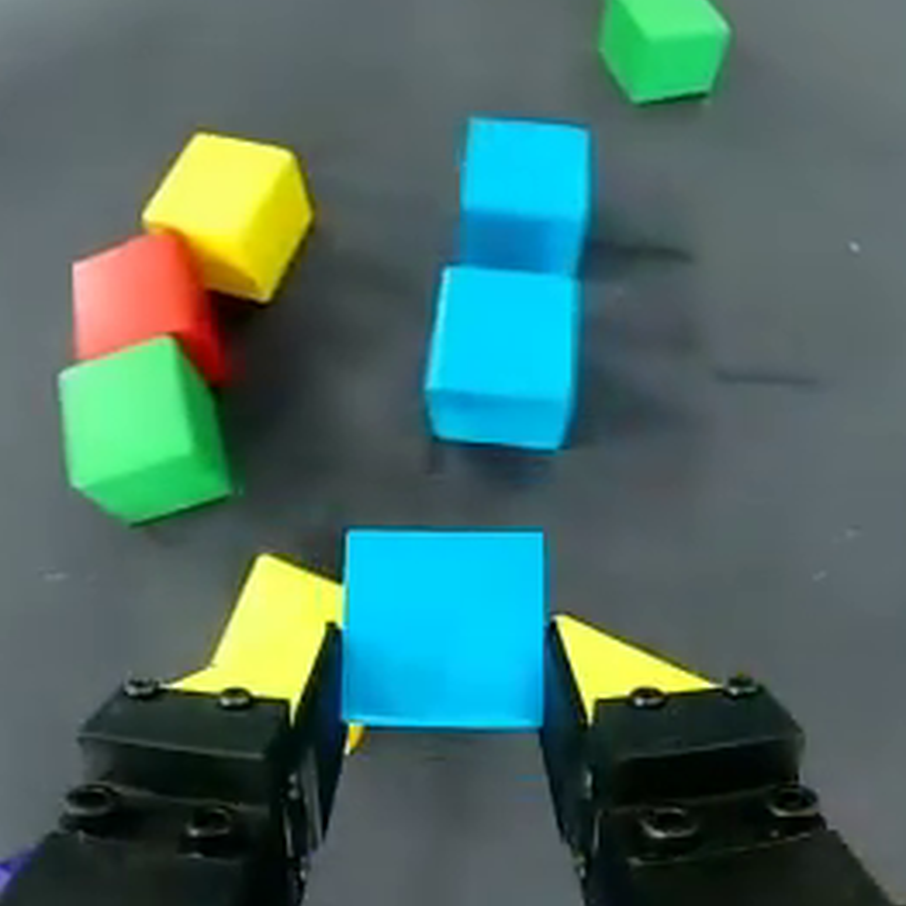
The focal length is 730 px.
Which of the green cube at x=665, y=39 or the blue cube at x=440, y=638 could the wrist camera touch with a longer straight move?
the green cube
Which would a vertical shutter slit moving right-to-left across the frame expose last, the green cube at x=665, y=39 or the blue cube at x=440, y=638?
the blue cube
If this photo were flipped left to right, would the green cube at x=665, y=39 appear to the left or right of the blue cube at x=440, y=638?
left
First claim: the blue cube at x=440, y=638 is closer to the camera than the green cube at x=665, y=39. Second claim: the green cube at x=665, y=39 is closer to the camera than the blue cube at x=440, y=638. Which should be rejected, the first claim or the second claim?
the second claim
